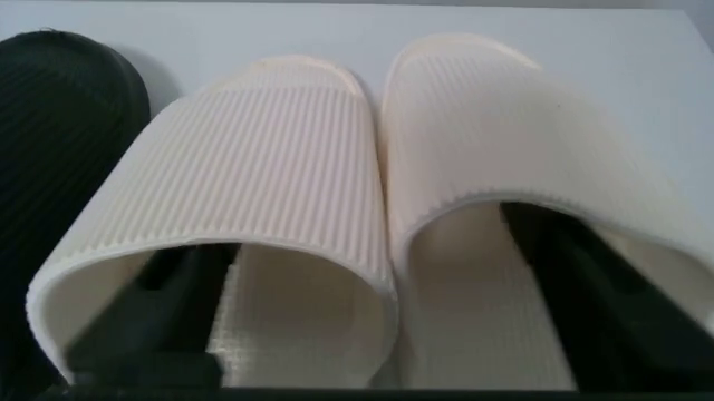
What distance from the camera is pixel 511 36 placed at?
0.729 ft

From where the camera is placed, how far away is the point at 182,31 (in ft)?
0.712

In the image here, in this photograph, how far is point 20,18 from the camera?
0.220 m

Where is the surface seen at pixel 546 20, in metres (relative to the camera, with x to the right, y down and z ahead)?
(0.121, -0.115, 0.229)

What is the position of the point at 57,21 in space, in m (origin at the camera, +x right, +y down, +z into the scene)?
(-0.182, -0.109, 0.219)

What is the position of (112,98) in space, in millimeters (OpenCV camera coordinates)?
(-108, -45, 159)

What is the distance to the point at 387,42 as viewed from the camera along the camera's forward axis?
21.8 centimetres

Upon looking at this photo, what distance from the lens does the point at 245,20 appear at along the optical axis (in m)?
0.223

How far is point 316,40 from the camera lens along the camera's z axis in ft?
0.711

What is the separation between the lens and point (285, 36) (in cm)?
21.8

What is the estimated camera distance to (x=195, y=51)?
0.210 metres

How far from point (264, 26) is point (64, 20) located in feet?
0.402

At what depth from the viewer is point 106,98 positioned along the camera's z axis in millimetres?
157

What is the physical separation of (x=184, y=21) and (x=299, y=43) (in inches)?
2.89
